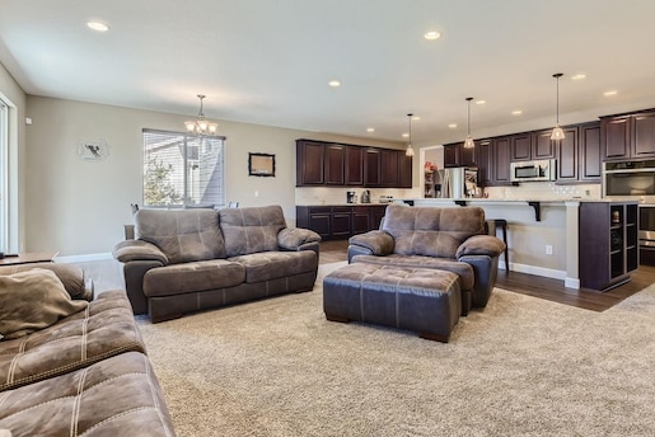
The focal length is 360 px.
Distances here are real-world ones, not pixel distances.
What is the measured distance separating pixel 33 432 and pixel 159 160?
21.5 feet

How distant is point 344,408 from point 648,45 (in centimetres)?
440

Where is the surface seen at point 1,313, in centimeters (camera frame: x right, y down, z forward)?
(-149, 43, 183)

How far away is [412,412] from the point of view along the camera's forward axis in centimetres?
180

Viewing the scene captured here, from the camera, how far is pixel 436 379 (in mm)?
2091

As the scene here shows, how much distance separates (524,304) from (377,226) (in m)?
5.97

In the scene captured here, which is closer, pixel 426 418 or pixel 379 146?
pixel 426 418

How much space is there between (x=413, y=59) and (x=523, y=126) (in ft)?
14.5

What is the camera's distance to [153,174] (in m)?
6.93

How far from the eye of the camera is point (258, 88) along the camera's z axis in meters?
5.23

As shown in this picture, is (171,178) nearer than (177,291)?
No

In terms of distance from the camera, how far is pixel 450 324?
8.34ft

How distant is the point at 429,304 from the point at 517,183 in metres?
5.89

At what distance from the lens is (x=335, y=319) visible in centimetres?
306

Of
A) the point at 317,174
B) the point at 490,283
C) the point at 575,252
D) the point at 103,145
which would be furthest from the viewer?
the point at 317,174

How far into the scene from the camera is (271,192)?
810 centimetres

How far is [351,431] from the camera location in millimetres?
1684

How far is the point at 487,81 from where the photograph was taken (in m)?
4.65

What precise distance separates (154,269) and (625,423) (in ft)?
10.9

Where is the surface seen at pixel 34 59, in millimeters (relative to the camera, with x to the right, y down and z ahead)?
(-3270, -1809, 4316)

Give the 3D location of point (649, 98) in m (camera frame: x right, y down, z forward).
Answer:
(5.01, -1.87, 5.18)

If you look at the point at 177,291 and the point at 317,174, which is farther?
the point at 317,174

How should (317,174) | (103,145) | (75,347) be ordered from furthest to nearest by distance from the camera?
1. (317,174)
2. (103,145)
3. (75,347)
